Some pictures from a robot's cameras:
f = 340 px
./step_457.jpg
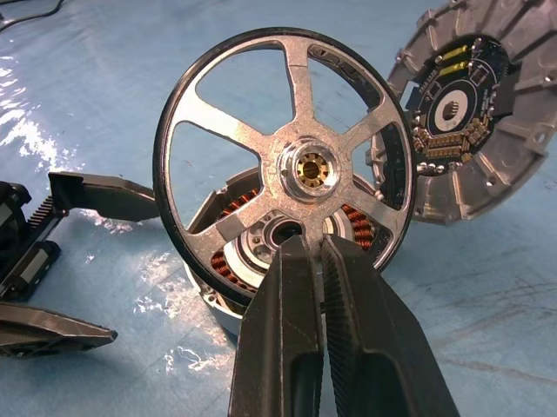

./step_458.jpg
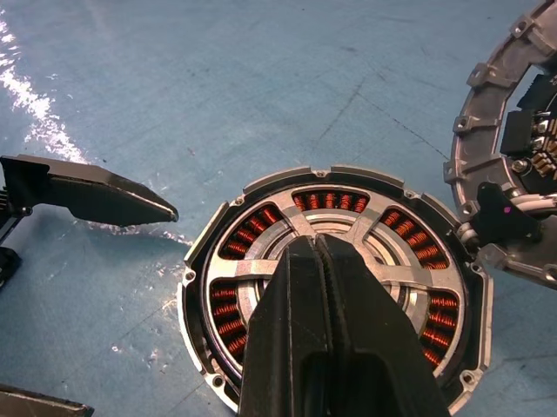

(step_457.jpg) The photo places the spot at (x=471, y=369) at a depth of 141 millimetres.
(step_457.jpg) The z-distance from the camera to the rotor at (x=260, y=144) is 98 millimetres.
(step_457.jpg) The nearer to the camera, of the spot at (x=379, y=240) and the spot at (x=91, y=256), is the spot at (x=379, y=240).
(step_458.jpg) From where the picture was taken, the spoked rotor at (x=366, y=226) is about 115 millimetres away.
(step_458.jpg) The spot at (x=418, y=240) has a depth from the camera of 112 millimetres.
